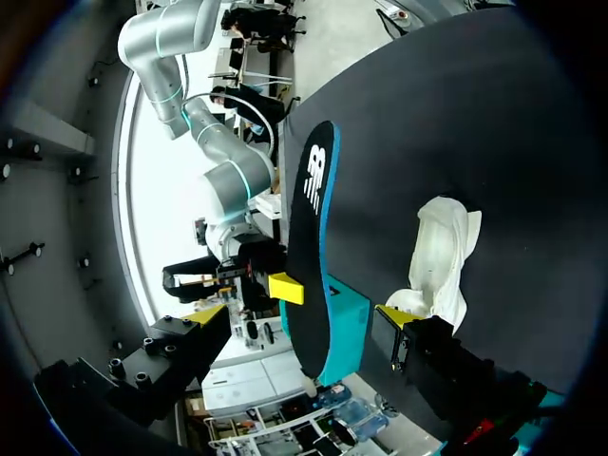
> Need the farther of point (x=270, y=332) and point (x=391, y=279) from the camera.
Point (x=270, y=332).
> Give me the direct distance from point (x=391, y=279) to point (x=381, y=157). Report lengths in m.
~0.28 m.
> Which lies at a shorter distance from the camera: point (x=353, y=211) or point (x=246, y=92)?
Point (x=353, y=211).
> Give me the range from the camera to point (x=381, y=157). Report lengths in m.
~0.41 m.
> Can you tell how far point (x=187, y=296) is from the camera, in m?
~2.06 m.
